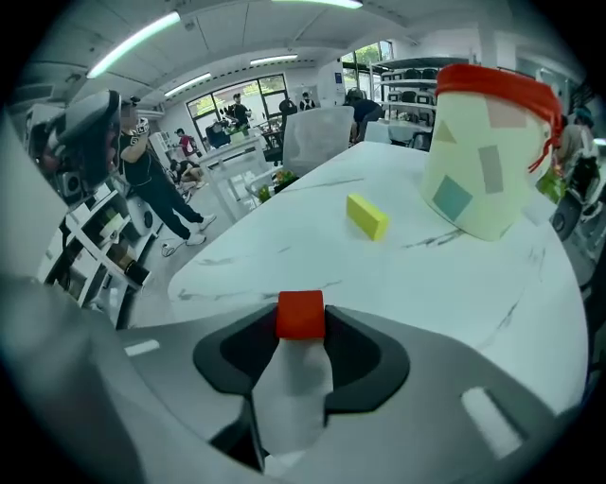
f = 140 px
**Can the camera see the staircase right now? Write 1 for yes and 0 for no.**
0

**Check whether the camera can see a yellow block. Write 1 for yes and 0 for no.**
1

